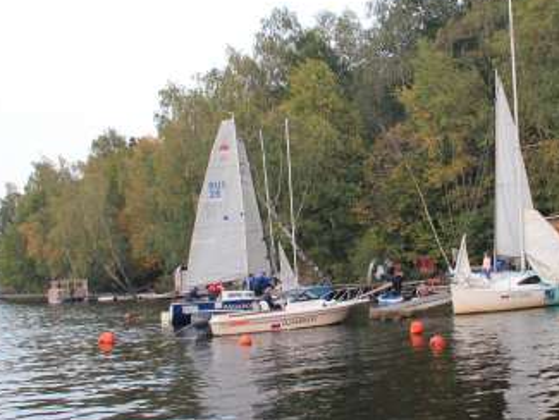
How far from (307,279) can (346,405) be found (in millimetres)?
53615

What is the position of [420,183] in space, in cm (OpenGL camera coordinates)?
(943, 177, -6629)

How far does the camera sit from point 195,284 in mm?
42572

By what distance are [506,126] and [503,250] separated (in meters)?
5.17

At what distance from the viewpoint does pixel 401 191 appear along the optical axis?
222ft

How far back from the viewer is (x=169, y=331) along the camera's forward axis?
4627 cm

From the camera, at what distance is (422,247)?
65.8 metres

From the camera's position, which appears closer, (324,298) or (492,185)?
(324,298)

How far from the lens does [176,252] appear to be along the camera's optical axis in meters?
80.5

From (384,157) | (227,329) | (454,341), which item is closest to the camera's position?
(454,341)

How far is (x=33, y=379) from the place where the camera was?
30.3 metres

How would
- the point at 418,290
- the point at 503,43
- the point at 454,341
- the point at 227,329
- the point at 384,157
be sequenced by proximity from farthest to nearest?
the point at 384,157
the point at 503,43
the point at 418,290
the point at 227,329
the point at 454,341

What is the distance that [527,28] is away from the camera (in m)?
53.8

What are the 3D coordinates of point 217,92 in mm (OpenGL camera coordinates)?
(-4880, 9323, -79010)

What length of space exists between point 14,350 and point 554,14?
31.6m

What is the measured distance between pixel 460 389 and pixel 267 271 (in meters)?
25.6

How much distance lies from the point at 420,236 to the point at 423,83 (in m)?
10.4

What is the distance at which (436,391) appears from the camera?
20.5 meters

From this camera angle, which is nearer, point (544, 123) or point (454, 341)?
point (454, 341)

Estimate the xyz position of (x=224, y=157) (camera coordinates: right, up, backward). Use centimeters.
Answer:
(-238, 229, -4357)

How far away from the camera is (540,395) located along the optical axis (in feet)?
61.4

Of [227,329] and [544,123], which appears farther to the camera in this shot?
[544,123]

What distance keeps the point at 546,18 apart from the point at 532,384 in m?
36.9
